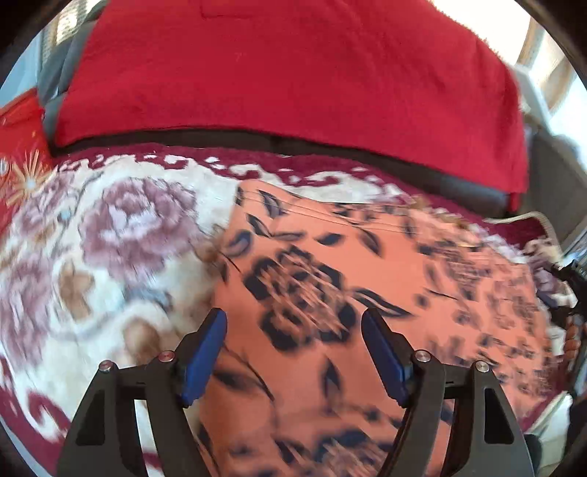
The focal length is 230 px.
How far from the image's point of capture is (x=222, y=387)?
10.4 cm

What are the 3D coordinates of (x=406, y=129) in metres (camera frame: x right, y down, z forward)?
(0.223, -0.232, 0.352)

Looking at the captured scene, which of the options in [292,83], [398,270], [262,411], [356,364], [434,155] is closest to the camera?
[262,411]

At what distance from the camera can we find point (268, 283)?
0.148 m

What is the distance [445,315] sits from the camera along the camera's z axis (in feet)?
0.489

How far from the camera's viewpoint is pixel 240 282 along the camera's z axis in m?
0.145

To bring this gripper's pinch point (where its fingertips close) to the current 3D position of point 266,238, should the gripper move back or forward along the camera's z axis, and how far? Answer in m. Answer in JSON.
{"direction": "forward", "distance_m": 0.038}

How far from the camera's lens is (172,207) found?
219 mm

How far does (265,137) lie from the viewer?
35.7 cm

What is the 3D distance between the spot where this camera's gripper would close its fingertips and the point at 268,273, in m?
0.033

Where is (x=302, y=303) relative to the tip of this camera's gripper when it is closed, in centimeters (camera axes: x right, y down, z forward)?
(0.7, 0.1, 1.4)

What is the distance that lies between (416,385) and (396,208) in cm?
19.0

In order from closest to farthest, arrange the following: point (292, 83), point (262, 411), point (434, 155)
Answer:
1. point (262, 411)
2. point (292, 83)
3. point (434, 155)

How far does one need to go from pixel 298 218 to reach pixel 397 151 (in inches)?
12.45

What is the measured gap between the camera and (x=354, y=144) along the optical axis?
0.366 metres

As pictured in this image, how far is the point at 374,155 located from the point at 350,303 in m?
0.331

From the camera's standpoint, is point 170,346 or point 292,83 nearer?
point 170,346

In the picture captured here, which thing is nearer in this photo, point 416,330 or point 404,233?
point 416,330

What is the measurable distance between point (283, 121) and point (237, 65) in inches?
5.49

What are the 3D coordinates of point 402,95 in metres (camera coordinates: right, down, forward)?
(0.214, -0.296, 0.323)

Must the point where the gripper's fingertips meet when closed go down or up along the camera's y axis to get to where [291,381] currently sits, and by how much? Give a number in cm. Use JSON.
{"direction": "down", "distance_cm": 4.1}

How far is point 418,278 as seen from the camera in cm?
16.5

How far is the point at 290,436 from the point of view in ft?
0.306

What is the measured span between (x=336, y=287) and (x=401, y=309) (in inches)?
2.08

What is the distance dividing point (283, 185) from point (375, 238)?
138mm

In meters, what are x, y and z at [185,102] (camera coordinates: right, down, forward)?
(-0.186, -0.256, 0.300)
